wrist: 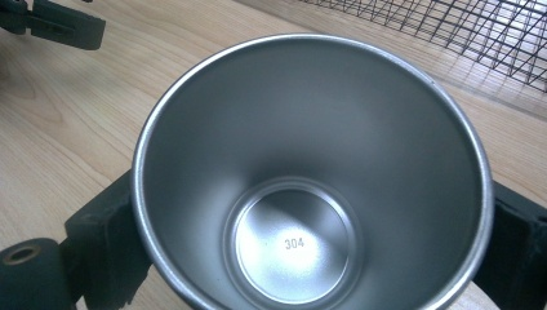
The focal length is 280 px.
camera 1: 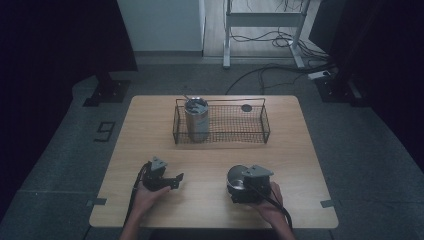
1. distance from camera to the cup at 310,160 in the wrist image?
It's about 110 mm away.
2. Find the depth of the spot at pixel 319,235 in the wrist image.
Roughly 108 mm from the viewpoint.
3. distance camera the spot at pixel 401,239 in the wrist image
About 85 mm from the camera.
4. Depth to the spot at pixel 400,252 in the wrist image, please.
Somewhere near 83 mm.
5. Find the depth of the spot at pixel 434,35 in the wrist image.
Estimated at 242 mm.
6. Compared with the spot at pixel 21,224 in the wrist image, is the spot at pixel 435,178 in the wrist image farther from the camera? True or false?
False.
